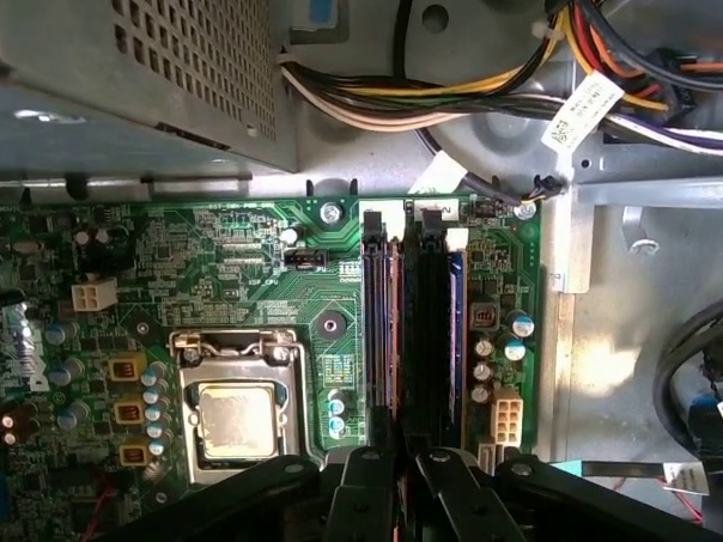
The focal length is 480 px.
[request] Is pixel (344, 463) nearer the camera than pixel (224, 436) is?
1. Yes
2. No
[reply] 1
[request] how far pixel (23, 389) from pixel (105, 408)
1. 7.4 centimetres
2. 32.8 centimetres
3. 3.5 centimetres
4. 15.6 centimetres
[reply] 3
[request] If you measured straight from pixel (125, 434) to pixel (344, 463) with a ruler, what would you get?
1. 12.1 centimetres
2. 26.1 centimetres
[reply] 1
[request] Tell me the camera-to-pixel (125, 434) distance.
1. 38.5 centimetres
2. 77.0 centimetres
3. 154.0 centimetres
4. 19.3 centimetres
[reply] 4
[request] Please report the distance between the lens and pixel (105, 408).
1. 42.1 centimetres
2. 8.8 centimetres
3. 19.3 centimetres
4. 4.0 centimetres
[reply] 3
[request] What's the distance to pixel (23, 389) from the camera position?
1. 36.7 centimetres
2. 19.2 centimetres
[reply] 2
